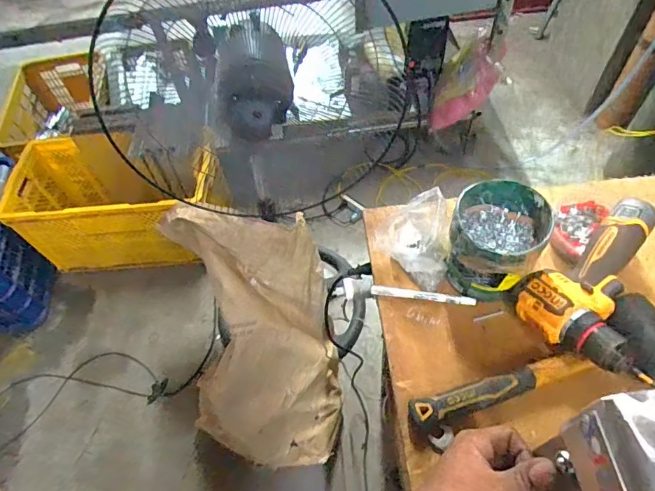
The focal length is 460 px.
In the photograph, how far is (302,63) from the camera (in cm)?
182.6

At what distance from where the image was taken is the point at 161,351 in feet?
4.821

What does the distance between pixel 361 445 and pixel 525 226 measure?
94.0 cm

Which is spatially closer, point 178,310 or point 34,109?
point 178,310

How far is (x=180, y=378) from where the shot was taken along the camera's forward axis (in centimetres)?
142.3

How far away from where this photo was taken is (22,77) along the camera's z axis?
1.749 meters

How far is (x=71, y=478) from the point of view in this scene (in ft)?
4.177

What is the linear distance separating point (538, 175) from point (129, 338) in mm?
1596

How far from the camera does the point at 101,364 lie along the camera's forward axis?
144.8 centimetres

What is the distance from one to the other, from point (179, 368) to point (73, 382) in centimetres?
31.7

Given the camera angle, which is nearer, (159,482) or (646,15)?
(159,482)

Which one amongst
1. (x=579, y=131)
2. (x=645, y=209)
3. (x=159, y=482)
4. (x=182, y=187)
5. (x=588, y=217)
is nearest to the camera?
(x=645, y=209)

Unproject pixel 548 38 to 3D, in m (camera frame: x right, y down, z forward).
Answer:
(1.000, -0.939, 2.072)

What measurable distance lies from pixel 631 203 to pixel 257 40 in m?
0.612

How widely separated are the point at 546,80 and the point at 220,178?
4.735ft

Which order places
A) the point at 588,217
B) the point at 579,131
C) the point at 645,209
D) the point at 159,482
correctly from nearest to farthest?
the point at 645,209
the point at 588,217
the point at 159,482
the point at 579,131

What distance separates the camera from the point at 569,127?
1.820 meters

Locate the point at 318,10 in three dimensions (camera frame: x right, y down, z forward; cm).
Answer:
(-3.2, -86.5, 168.6)

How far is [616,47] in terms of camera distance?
1.623 meters

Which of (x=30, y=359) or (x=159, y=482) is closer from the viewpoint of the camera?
(x=159, y=482)

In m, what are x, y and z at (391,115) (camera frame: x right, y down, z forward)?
(0.237, -0.480, 1.693)

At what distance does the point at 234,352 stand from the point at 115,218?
27.59 inches

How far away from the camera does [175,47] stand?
1.789m
